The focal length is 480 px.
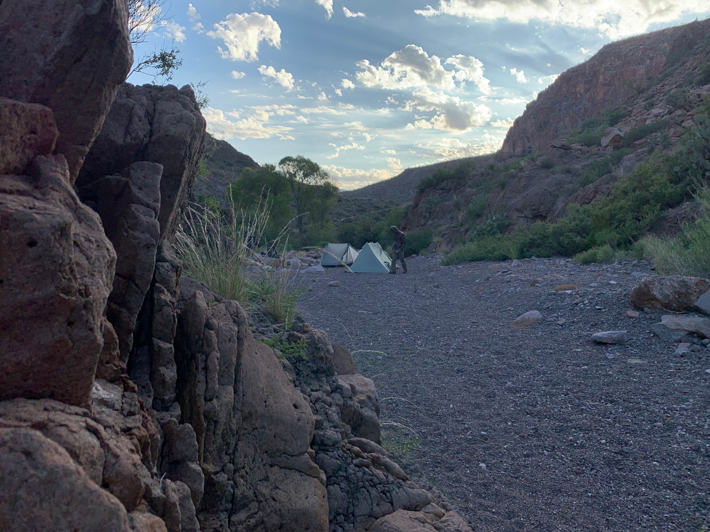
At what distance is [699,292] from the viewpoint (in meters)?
5.40

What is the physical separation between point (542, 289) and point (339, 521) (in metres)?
7.08

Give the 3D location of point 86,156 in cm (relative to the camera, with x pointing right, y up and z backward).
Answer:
(-116, 47, -205)

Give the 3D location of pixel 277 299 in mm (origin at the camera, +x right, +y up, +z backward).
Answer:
(-743, -320, -4570)

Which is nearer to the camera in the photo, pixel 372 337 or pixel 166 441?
pixel 166 441

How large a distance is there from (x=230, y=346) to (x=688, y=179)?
12.0 m

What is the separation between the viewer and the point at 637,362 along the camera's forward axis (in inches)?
186

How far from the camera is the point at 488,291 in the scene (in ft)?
31.6

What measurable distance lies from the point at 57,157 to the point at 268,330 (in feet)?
8.09

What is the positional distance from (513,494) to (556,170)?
776 inches

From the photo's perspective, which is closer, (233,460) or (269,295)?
(233,460)

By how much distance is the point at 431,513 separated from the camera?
8.11 feet

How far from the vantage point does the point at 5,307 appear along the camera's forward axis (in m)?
1.20

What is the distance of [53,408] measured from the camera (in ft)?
4.18

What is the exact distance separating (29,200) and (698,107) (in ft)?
65.4

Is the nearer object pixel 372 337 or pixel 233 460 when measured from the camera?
pixel 233 460

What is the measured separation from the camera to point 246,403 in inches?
90.1

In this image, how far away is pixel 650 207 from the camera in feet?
36.6

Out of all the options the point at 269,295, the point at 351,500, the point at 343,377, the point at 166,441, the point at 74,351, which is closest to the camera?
the point at 74,351

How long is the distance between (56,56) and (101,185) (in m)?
0.60

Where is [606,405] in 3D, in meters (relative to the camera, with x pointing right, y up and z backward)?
(2.08, -1.15, -3.94)

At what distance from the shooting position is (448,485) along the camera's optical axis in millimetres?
3092

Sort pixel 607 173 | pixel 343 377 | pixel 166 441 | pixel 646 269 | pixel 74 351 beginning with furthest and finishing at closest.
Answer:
pixel 607 173 → pixel 646 269 → pixel 343 377 → pixel 166 441 → pixel 74 351
